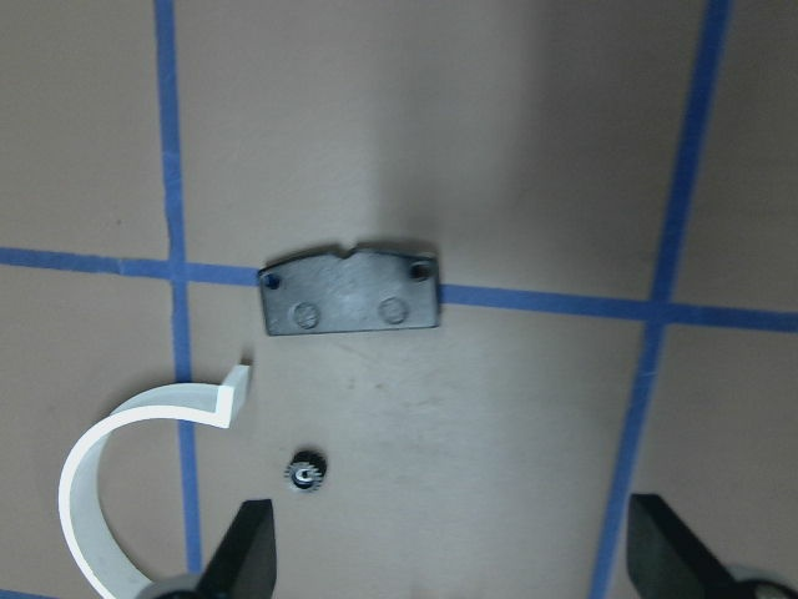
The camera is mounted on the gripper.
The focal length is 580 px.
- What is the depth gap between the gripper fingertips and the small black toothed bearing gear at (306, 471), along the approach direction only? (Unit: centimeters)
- about 15.5 cm
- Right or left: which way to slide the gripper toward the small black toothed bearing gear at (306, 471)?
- left
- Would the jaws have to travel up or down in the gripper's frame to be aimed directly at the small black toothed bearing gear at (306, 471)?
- down
